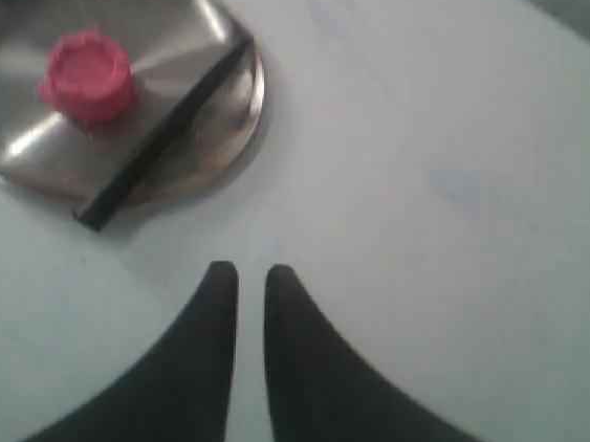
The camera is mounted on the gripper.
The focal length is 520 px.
Relative to my fingers, the pink dough located at [87, 76] is on my left.
Lining my fingers up with the round steel plate located at [0, 109] takes a sideways move of 0.228 m left.
Looking through the camera, the round steel plate located at [0, 109] is about 0.466 m away.
